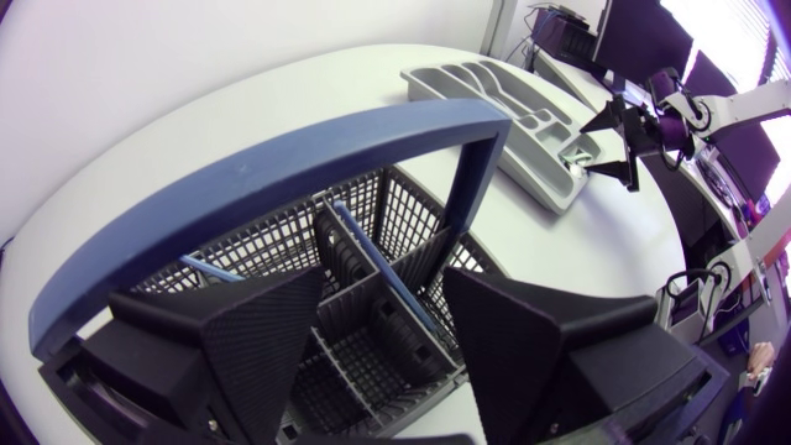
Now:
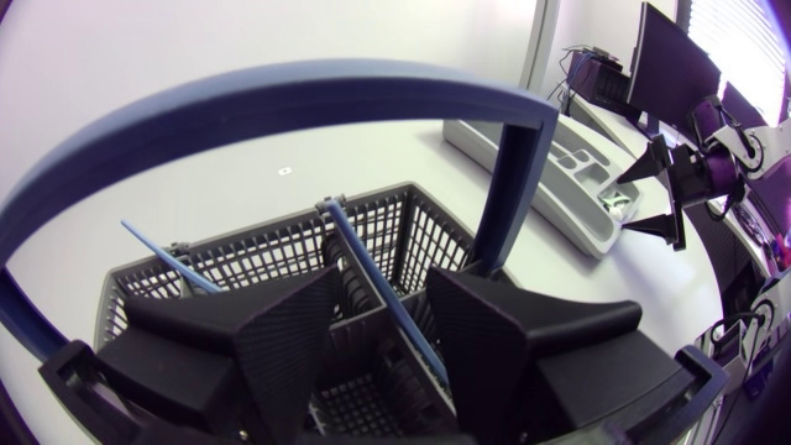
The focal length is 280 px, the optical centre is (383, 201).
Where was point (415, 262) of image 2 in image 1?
[393, 226]
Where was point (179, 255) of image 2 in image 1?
[192, 251]
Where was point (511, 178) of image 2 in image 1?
[471, 172]
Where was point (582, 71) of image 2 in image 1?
[548, 27]
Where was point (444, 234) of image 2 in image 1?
[417, 203]
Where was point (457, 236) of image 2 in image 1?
[429, 205]
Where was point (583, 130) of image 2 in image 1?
[547, 88]
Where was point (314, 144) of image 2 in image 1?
[285, 116]
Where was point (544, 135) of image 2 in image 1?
[499, 141]
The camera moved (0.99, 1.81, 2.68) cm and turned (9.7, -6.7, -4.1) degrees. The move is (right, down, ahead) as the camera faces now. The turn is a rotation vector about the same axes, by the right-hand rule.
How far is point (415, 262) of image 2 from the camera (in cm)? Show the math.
Same point in image 1: (393, 226)
Lens distortion: small
Without the rotation = (393, 226) rotated by (-9.7, 6.7, 4.1) degrees = (423, 277)
Parallax in y = 277 - 262 = 15 px
Pixels from centre = 277 - 201 = 76 px
Depth = (focal length · move down - pixels from centre · move ahead) / parallax = (280 · 1.81 - 76 · 2.68) / 15 = (506.8 - 203.68) / 15 = 303.12 / 15 = 20.2 cm
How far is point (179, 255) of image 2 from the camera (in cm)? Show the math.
Same point in image 1: (192, 251)
Lens distortion: too large to triangulate
Depth by eye ≈ 12.8 cm
